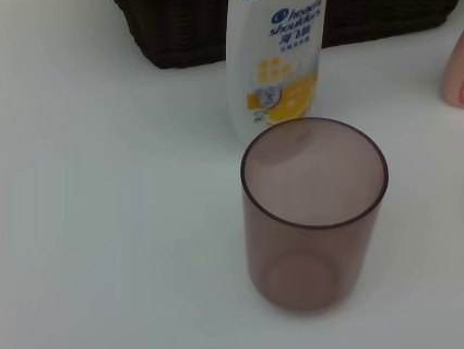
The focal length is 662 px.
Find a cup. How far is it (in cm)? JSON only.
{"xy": [313, 212], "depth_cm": 36.8}
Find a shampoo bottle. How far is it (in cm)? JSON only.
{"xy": [278, 46], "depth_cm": 37.0}
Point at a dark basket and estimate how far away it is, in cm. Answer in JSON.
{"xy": [170, 19], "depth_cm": 46.4}
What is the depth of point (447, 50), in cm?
51.4
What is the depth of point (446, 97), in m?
0.480
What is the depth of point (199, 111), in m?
0.491
